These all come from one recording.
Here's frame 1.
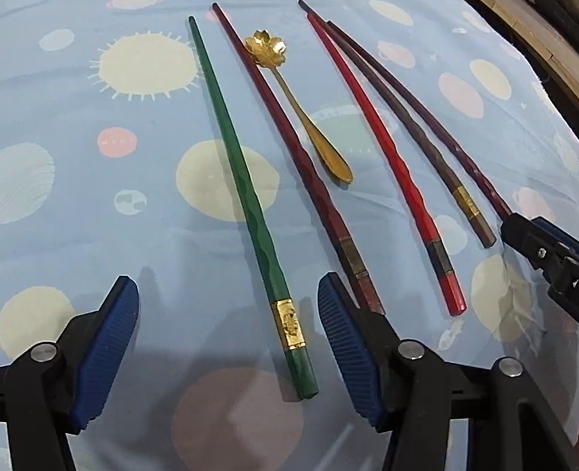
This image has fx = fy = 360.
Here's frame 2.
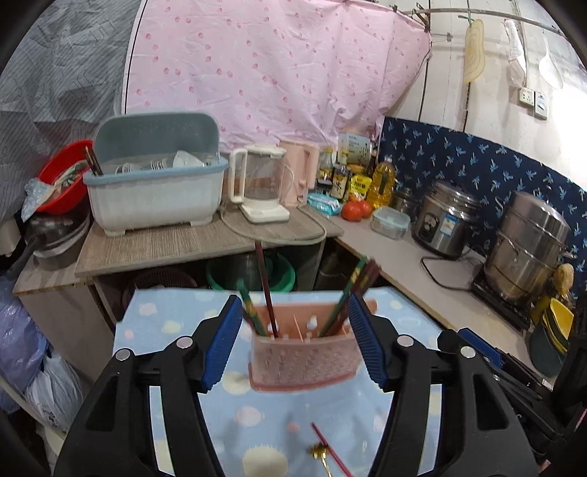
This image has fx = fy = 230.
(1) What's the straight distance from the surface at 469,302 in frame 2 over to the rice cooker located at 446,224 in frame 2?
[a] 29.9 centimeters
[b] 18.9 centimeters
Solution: a
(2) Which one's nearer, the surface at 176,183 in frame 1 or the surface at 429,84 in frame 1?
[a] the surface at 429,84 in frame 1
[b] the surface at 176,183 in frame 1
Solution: b
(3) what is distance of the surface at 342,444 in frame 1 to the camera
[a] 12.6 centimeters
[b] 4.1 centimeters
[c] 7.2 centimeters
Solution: a
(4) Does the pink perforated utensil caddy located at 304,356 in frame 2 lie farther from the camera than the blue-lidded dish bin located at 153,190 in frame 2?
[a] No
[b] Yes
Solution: a
